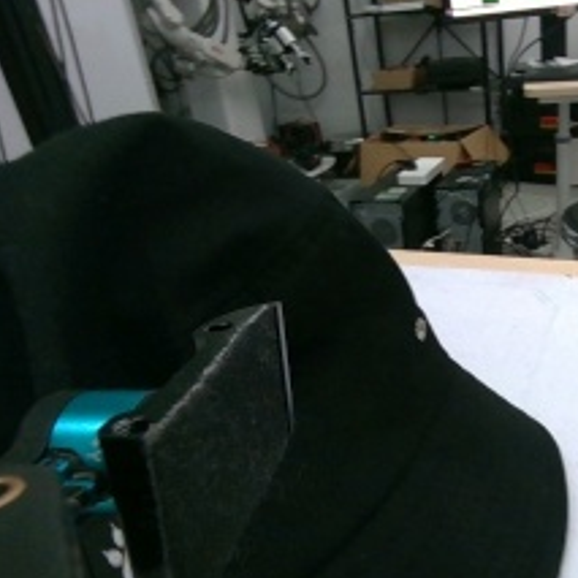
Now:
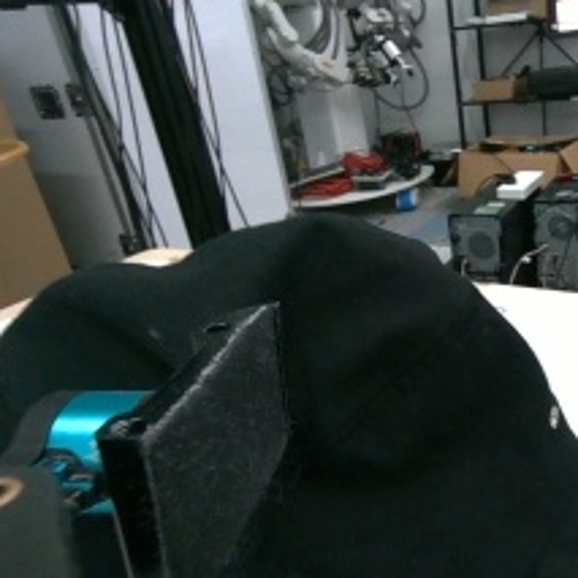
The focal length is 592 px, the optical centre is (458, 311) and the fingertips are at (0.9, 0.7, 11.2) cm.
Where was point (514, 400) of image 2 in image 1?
[377, 309]
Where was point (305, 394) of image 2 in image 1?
[148, 295]
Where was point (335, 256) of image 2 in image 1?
[177, 153]
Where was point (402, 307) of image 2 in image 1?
[254, 210]
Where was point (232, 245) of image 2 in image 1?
[61, 141]
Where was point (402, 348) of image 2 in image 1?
[254, 250]
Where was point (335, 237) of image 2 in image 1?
[176, 133]
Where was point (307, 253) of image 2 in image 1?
[146, 148]
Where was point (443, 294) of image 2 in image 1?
[294, 195]
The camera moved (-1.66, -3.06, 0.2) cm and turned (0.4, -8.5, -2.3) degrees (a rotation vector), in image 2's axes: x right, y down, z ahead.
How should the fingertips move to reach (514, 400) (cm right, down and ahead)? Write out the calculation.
Match in image 1: (377, 309)
Lens distortion: small
With the camera's turn undone = (377, 309) rotated by (-0.4, 8.5, 2.3) degrees = (465, 312)
Disparity in y = 312 - 400 = -88 px
Pixels from centre = 312 - 311 = 1 px
Depth = (focal length * move down - pixels from centre * move ahead) / disparity = (592 * (-3.06) - 1 * 0.2) / (-88) = (-1811.52 - 0.2) / (-88) = -1811.72 / (-88) = 20.6 cm
Right of the camera = (x - centre x) * depth / focal length = (514 - 458) * 20.6 / 592 = 1.9 cm
Down from the camera = (y - centre y) * depth / focal length = (400 - 311) * 20.6 / 592 = 3.1 cm
Offset = (right, down, depth) - fingertips = (1.9, 3.1, 20.6) - (0.9, 0.7, 11.2) = (1.0, 2.4, 9.4) cm
Between the fingers? no
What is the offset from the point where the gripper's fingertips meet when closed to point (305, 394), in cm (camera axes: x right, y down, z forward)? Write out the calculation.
Match in image 1: (148, 295)
Lens distortion: small
With the camera's turn undone = (148, 295) rotated by (-0.4, 8.5, 2.3) degrees = (253, 290)
Disparity in y = 290 - 394 = -104 px
Pixels from centre = 290 - 311 = -21 px
Depth = (focal length * move down - pixels from centre * move ahead) / disparity = (592 * (-3.06) - (-21) * 0.2) / (-104) = (-1811.52 - (-4.2)) / (-104) = -1807.32 / (-104) = 17.4 cm
Right of the camera = (x - centre x) * depth / focal length = (305 - 458) * 17.4 / 592 = -4.5 cm
Down from the camera = (y - centre y) * depth / focal length = (394 - 311) * 17.4 / 592 = 2.4 cm
Offset = (right, down, depth) - fingertips = (-4.5, 2.4, 17.4) - (0.9, 0.7, 11.2) = (-5.4, 1.7, 6.2) cm
Between the fingers? no
